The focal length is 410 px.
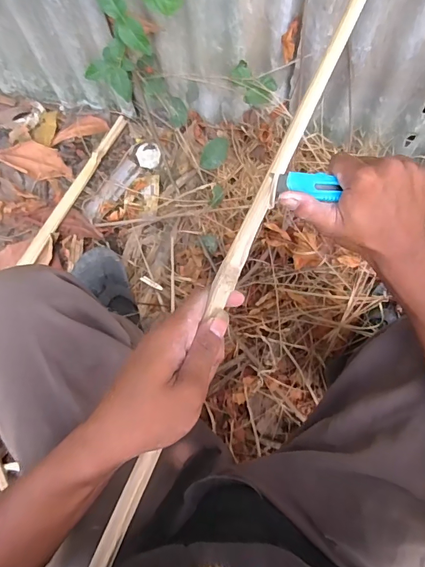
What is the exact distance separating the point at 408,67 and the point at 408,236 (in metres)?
0.517

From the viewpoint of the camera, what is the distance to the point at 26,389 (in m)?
0.395

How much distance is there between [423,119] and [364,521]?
722mm

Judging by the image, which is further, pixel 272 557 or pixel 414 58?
pixel 414 58

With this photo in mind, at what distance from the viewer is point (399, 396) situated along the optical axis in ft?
1.303

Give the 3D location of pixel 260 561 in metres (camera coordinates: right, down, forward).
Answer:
(0.043, 0.236, 0.364)

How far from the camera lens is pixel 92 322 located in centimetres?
42.9

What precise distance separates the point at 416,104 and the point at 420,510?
0.695 meters

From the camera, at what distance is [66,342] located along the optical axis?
1.326ft

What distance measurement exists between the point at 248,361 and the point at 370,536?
1.304 ft

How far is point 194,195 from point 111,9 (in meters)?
0.377

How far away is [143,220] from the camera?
2.929 ft

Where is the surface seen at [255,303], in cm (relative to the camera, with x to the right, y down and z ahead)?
(8.9, 3.6, 82.2)

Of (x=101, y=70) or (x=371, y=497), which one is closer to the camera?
(x=371, y=497)

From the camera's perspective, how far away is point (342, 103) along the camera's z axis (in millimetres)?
761

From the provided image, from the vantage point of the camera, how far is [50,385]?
39.8 cm

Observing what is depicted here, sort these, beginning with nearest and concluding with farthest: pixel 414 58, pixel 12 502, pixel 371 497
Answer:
pixel 12 502
pixel 371 497
pixel 414 58

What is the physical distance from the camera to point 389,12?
59.3 centimetres

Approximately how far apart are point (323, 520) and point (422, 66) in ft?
2.338

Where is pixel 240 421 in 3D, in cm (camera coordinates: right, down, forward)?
(5.5, 25.3, 77.8)

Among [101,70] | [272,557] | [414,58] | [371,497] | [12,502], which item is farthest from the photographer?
[101,70]

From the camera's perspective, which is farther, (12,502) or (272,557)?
(272,557)

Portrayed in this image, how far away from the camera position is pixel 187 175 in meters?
0.910
